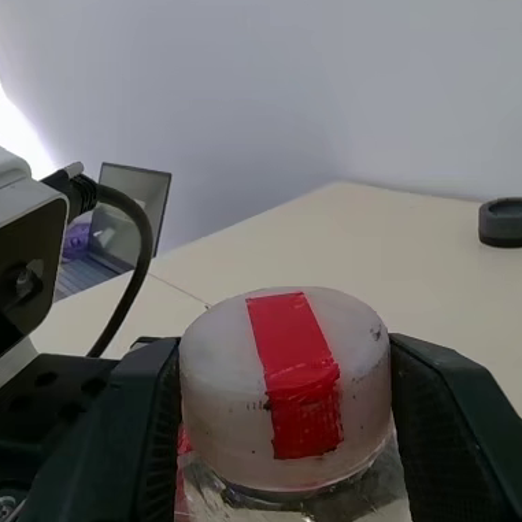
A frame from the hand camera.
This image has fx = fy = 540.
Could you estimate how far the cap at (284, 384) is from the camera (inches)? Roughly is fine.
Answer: ~3 in
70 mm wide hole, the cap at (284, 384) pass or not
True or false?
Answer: true
